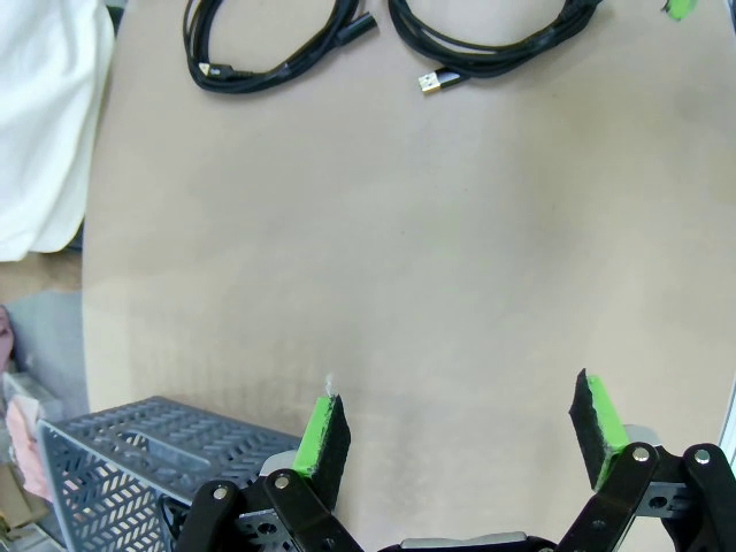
please estimate depth for pixel <441, 469>
Answer in millimetres. Digits only. 274
Give the depth of the grey basket seen at <115, 454> relative to the camera. Answer in millimetres. Digits only. 218
More than 550 millimetres between the camera and pixel <503, 30>? Return a boolean. false
Could you work out the distance between pixel <726, 259> and the grey basket seen at <115, 454>? Answer in millimetres. Digits only. 423
Please report the distance between the lens and pixel <642, 438>. Answer in millimetres. Digits only. 93
